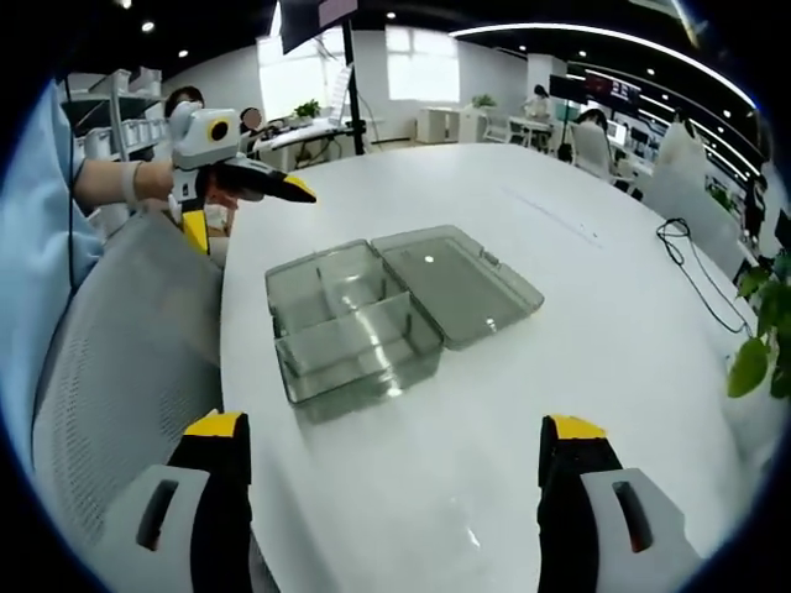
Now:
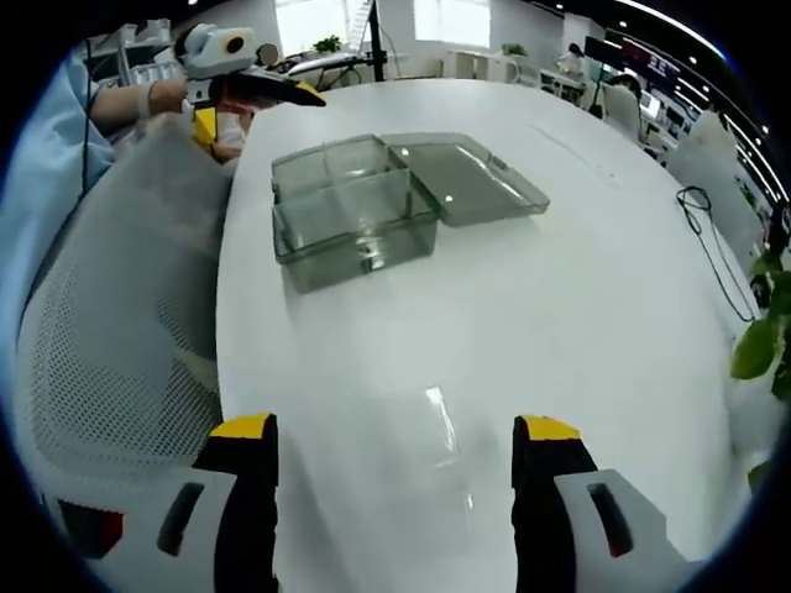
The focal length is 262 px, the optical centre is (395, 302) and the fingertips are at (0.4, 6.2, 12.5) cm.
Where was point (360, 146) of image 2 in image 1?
[352, 252]
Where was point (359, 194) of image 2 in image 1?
[360, 322]
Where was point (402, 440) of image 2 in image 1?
[429, 547]
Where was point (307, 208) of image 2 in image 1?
[309, 340]
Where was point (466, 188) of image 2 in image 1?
[463, 296]
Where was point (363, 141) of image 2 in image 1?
[355, 247]
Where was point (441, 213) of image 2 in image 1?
[446, 341]
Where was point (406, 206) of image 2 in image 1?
[406, 325]
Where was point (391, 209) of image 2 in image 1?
[390, 324]
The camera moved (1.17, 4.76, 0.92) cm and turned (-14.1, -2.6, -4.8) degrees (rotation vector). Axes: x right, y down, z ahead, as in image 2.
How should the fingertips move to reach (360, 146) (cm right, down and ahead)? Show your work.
Match in image 1: (352, 252)
Lens distortion: too large to triangulate
Estimated depth ≈ 24.9 cm
Right of the camera ≈ -3.9 cm
Down from the camera ≈ -17.1 cm
Offset = (right, down, depth) − fingertips = (-3.9, -17.1, 24.9) − (0.4, 6.2, 12.5) = (-4.3, -23.3, 12.4) cm
Would the fingertips close on that exact spot? no
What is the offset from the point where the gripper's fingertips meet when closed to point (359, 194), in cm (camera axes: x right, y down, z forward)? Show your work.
Match in image 1: (360, 322)
Lens distortion: too large to triangulate
Estimated depth ≈ 19.2 cm
Right of the camera ≈ -2.9 cm
Down from the camera ≈ -8.5 cm
Offset = (right, down, depth) − fingertips = (-2.9, -8.5, 19.2) − (0.4, 6.2, 12.5) = (-3.3, -14.7, 6.7) cm
Would the fingertips close on that exact spot? no
